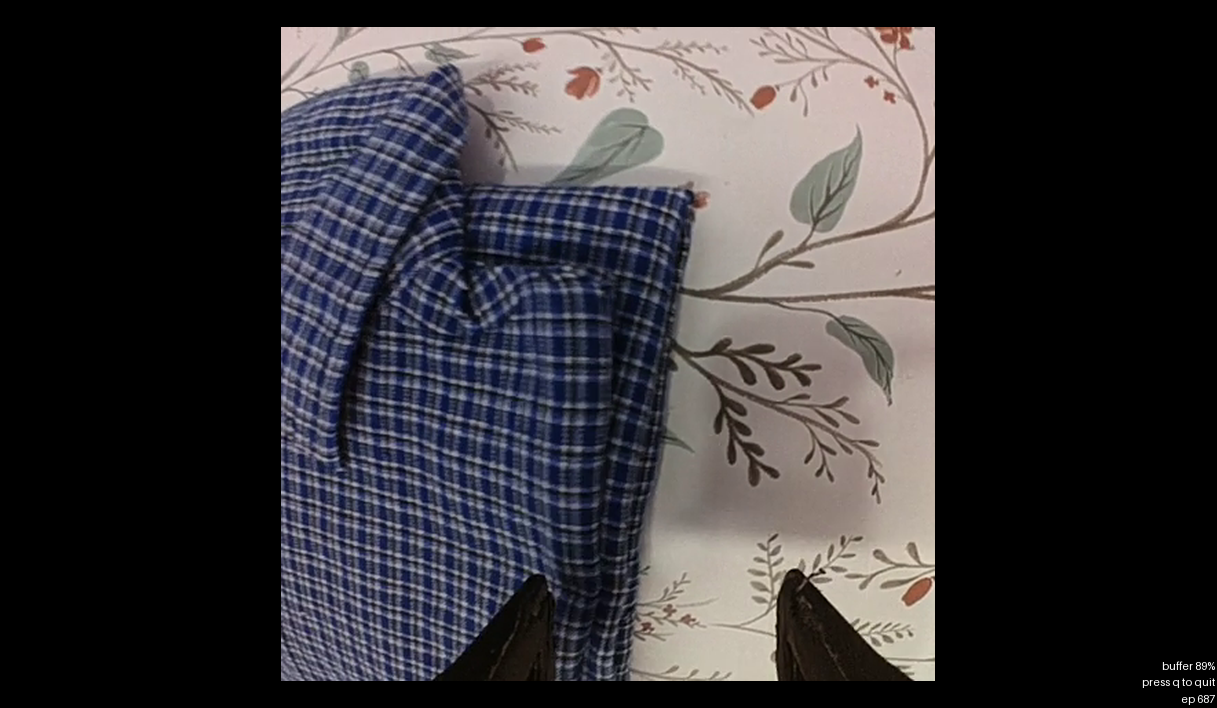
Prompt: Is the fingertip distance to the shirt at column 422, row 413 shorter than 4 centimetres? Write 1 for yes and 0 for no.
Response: 0

